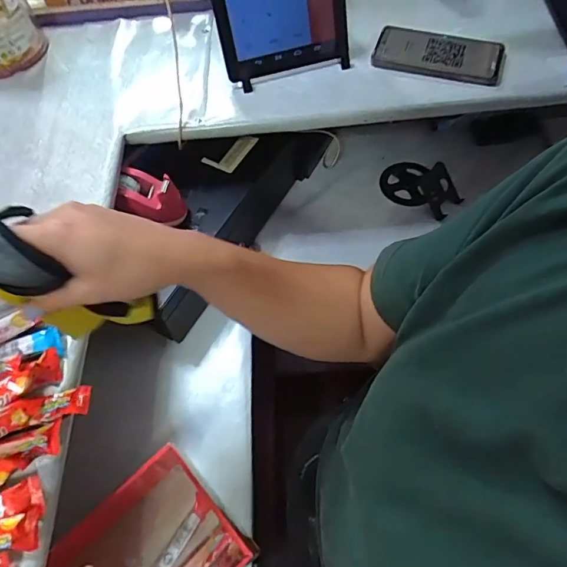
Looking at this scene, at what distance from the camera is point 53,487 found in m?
0.368

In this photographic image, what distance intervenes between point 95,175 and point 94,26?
0.298 metres

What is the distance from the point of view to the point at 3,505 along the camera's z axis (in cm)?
34.5

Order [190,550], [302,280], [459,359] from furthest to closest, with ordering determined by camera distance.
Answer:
[190,550] → [302,280] → [459,359]

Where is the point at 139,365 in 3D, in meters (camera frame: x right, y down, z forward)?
(-0.196, 0.112, 0.603)

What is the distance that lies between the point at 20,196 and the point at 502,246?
0.517 metres

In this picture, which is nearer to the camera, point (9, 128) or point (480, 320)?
point (480, 320)

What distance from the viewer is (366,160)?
0.760m

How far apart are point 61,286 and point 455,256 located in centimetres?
26.5

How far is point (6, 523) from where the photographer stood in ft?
1.110

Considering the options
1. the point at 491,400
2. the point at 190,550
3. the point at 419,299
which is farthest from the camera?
the point at 190,550

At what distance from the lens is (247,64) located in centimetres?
57.5

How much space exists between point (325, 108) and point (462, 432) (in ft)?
1.442

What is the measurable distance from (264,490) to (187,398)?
326 mm

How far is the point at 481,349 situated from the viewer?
24.7 centimetres

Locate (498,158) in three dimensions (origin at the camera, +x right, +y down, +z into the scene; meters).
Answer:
(0.360, -0.210, 0.740)

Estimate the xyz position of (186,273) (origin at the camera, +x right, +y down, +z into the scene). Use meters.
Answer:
(-0.070, -0.007, 0.319)

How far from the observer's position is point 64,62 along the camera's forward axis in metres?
0.636

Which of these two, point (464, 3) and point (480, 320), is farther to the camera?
point (464, 3)

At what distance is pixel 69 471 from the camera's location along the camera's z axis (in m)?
0.548

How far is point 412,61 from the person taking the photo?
581mm

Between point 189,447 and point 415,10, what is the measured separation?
66.3 cm

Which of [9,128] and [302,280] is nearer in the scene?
[302,280]
